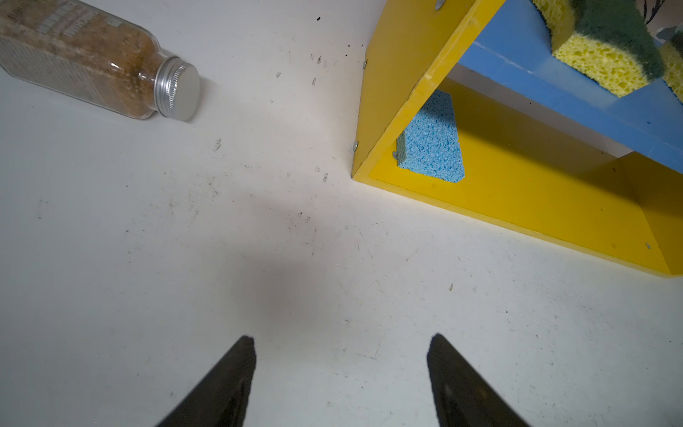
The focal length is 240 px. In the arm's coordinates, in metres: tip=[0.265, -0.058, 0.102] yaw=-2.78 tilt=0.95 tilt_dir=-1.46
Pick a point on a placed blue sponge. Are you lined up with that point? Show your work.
Placed blue sponge: pixel (428, 147)
Spot straight below the gripper: (294, 339)
Offset right in the picture ≈ 0.125 m
Offset up in the picture ≈ 0.172 m
Picture right, in the arm's axes = (cos(yaw), sin(yaw)) = (cos(-2.78), sin(-2.78)) = (-0.935, -0.354)
Picture up, in the arm's axes = (-sin(yaw), cos(yaw)) = (0.354, -0.935)
Move = offset right · picture right + offset up · picture up = 0.125 · (-0.935, -0.354) + 0.172 · (0.354, -0.935) = (-0.056, -0.205) m
Goal = tip + move = (0.265, -0.058) + (-0.056, -0.205) = (0.209, -0.263) m
Length of the move = √((-0.056)² + (-0.205)²) = 0.213 m
Lined up (within 0.02 m)? 0.213 ≥ 0.02, so no
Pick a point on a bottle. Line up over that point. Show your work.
Bottle: pixel (69, 48)
Spot straight below the gripper: (294, 339)
Offset right in the picture ≈ -0.162 m
Offset up in the picture ≈ 0.156 m
Picture right, in the arm's axes = (cos(yaw), sin(yaw)) = (cos(-2.78), sin(-2.78)) = (-0.935, -0.354)
Picture up, in the arm's axes = (-sin(yaw), cos(yaw)) = (0.354, -0.935)
Move = offset right · picture right + offset up · picture up = -0.162 · (-0.935, -0.354) + 0.156 · (0.354, -0.935) = (0.207, -0.089) m
Goal = tip + move = (0.265, -0.058) + (0.207, -0.089) = (0.472, -0.147) m
Length of the move = √(0.207² + (-0.089)²) = 0.225 m
Lined up already (within 0.02 m)? 0.225 ≥ 0.02, so no
